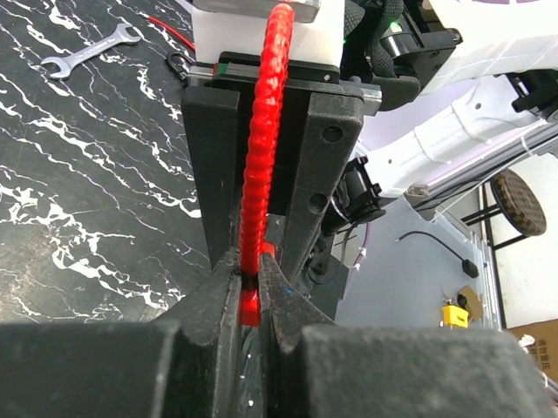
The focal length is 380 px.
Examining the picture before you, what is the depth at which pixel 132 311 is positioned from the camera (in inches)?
15.66

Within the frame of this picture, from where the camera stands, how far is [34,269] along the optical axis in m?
0.356

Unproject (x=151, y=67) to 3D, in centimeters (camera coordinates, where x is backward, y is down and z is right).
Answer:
(-57.9, -22.2, -20.1)

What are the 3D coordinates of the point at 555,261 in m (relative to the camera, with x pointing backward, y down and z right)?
(-2.321, 0.314, 1.642)

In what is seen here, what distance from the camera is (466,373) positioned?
0.105 feet

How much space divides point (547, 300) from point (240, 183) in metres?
2.646

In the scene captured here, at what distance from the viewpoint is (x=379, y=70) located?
234mm

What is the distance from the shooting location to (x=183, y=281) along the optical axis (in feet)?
1.480

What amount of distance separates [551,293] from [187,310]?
2.719 m

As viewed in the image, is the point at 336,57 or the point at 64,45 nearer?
the point at 336,57

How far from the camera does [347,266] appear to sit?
64.8 centimetres

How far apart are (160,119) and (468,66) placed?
0.406 meters

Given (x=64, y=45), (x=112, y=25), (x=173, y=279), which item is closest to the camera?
(x=173, y=279)

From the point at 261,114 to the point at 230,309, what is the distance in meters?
0.050

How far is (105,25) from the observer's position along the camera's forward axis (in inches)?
21.97

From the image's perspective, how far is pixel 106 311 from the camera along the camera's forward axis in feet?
1.252

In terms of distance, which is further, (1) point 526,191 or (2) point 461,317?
(1) point 526,191
